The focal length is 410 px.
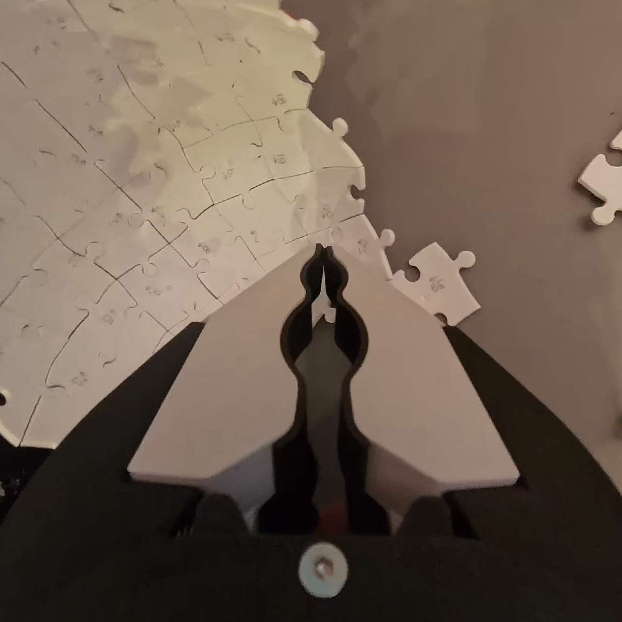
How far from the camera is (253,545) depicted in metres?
0.054

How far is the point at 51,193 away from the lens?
0.339ft

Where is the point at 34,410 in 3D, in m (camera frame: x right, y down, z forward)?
(-0.079, 0.028, 0.121)

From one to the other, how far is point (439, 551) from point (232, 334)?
0.058 metres

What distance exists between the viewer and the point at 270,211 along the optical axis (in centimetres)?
13.8

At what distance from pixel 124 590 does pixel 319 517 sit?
120 millimetres

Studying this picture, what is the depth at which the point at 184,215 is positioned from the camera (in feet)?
0.414

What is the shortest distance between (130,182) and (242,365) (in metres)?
0.065

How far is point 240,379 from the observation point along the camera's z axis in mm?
82

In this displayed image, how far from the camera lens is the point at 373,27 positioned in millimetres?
151

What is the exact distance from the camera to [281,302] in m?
0.103

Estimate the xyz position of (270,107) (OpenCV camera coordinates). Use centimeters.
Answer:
(-1.2, -5.9, 11.5)

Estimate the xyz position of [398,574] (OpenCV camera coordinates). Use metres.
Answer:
(0.010, 0.031, 0.051)

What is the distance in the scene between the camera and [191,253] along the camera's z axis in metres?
0.137

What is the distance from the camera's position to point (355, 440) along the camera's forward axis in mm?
72
